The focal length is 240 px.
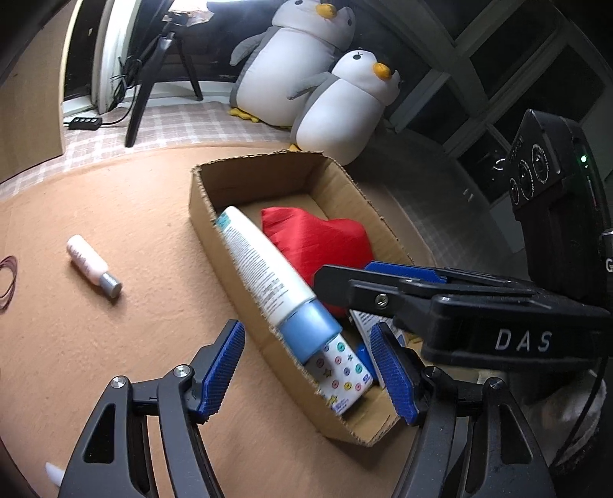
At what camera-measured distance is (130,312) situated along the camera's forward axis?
0.150m

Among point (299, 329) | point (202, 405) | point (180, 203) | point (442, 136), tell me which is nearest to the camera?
point (202, 405)

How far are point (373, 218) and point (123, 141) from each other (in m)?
0.352

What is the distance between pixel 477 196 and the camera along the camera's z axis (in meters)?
1.074

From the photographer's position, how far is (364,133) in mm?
314

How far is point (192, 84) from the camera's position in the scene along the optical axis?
29.1 centimetres

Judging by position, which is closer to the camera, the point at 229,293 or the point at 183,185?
the point at 229,293

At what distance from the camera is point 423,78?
0.581 meters

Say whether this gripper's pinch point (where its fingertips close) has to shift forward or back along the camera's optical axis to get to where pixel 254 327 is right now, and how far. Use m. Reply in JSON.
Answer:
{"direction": "forward", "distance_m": 0.041}

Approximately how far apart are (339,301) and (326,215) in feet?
0.665

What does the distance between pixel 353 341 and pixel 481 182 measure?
4.851 ft

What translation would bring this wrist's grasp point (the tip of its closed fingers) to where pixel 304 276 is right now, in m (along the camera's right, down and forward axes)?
(-0.002, -0.021, 0.059)

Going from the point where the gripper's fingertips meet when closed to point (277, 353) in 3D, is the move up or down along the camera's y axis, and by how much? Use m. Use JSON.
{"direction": "down", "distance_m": 0.032}

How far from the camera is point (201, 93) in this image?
326 millimetres

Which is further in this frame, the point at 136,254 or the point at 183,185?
the point at 183,185

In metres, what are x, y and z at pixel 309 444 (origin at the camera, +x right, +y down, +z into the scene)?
(0.002, 0.163, 0.160)

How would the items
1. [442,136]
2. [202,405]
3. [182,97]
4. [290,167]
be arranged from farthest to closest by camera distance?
[442,136] → [182,97] → [290,167] → [202,405]

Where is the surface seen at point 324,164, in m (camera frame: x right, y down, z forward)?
(0.021, -0.119, 0.277)

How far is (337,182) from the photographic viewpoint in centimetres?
27.7

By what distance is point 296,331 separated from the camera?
150 mm

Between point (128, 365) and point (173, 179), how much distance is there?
8.02 inches

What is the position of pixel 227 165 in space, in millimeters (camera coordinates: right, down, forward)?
(-74, -87, 196)

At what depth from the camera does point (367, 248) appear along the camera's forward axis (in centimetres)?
24.8

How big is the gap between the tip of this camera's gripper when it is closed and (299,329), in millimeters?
23

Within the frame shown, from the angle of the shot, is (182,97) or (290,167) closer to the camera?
(290,167)

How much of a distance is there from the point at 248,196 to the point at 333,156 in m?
0.164

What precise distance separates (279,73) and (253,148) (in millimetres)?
136
